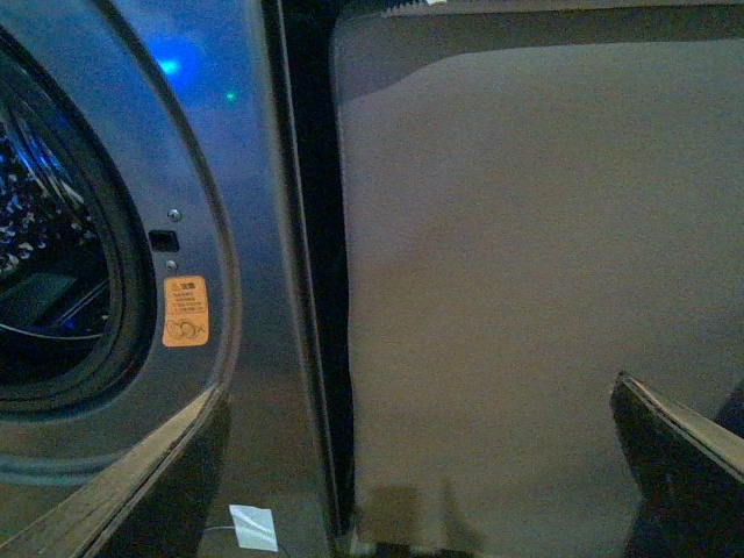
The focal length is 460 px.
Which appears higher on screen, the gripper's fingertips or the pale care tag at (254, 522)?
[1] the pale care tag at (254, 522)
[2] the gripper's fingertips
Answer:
[2] the gripper's fingertips
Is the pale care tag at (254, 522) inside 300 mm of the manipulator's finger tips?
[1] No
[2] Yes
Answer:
[1] No
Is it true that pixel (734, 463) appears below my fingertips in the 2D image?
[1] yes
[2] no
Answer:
[1] yes
